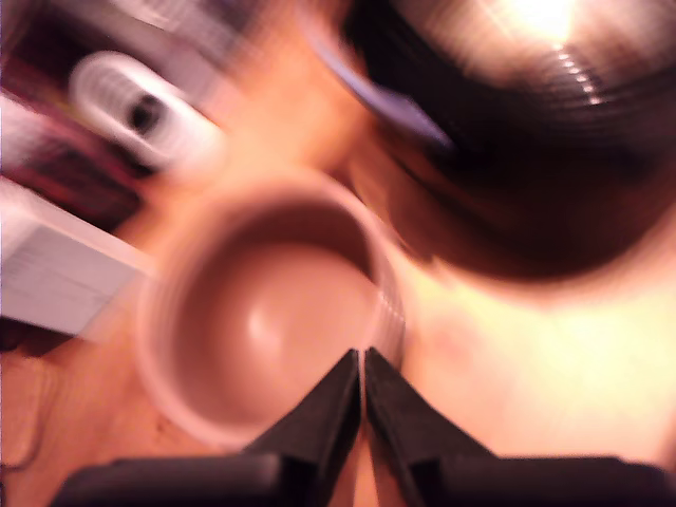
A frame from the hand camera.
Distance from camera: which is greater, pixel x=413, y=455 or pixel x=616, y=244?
pixel x=616, y=244

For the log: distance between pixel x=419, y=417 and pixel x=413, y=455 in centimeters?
1.4

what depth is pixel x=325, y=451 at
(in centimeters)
8.2

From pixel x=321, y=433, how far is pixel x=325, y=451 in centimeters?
0.5

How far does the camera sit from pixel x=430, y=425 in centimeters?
8.9

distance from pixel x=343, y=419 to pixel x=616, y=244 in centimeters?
31.3

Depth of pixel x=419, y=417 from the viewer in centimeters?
9.2

